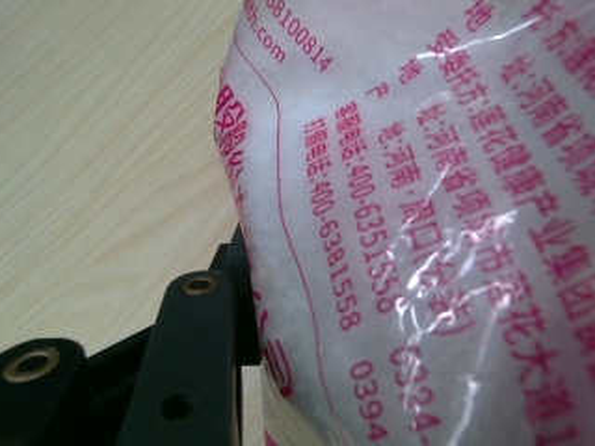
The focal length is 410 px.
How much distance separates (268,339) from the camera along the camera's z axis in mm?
69

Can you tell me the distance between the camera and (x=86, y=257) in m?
0.191

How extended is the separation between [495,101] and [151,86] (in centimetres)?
21.2

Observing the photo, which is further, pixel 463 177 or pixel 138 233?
pixel 138 233

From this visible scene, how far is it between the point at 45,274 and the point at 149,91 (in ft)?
0.357

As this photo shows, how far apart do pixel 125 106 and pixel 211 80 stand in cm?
5.4

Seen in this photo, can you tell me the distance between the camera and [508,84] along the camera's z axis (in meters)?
0.060

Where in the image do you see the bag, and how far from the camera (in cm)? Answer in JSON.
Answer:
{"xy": [484, 214], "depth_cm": 5.5}

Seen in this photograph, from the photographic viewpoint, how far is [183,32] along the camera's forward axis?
243mm

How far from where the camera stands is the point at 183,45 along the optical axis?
0.237m

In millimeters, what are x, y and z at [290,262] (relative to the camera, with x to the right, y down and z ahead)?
(-1, 7, 71)

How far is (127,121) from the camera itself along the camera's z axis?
0.735ft

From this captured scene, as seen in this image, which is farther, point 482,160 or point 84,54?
point 84,54

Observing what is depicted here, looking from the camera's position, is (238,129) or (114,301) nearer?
(238,129)

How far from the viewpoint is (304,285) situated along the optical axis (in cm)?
6.8

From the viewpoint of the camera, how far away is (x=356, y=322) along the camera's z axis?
0.059 metres

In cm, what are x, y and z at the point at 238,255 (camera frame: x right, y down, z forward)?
(-1.1, 0.6, 8.1)
